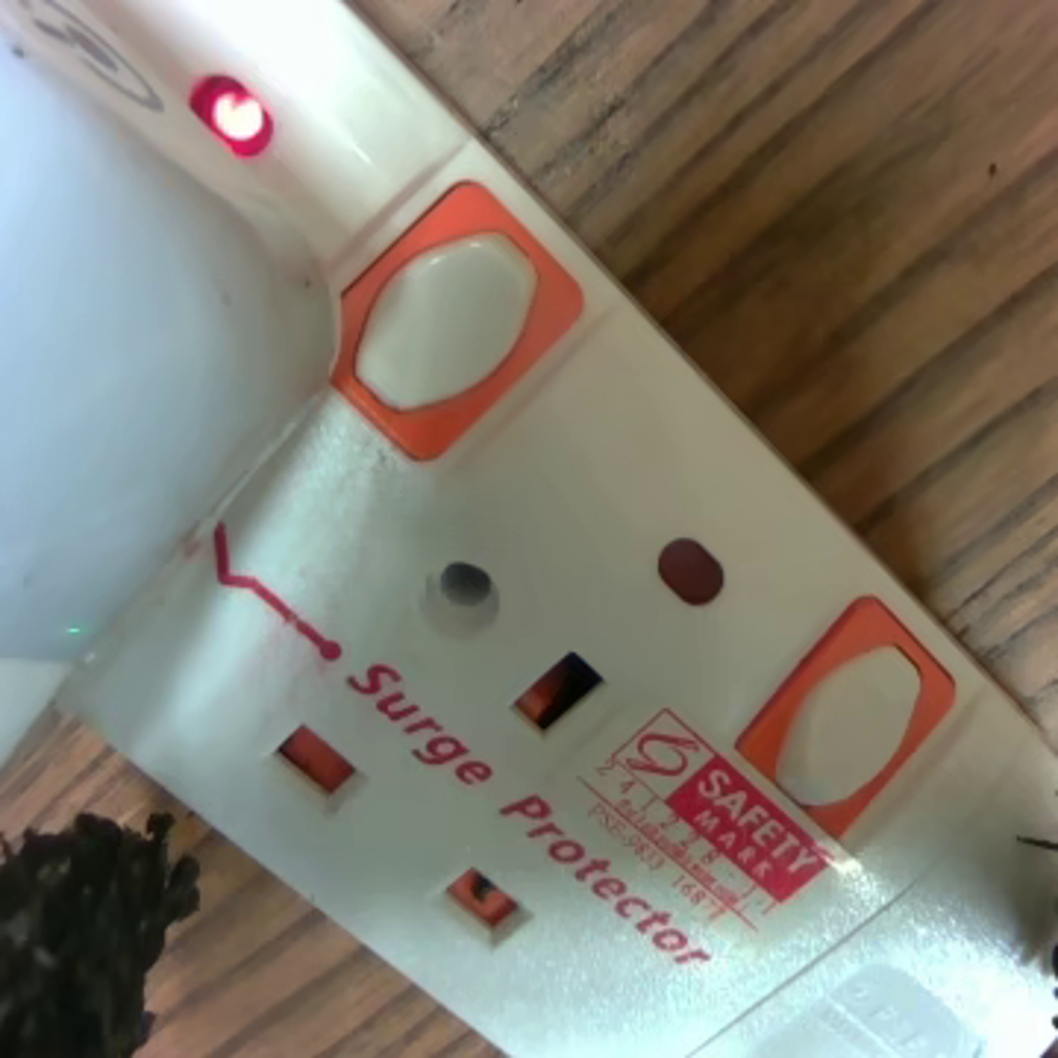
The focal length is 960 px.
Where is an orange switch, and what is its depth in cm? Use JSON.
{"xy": [847, 721], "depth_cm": 9.4}
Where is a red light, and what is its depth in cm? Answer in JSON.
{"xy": [227, 107], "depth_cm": 7.5}
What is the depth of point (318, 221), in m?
0.078
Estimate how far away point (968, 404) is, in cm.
10.9
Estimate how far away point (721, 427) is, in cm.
8.9
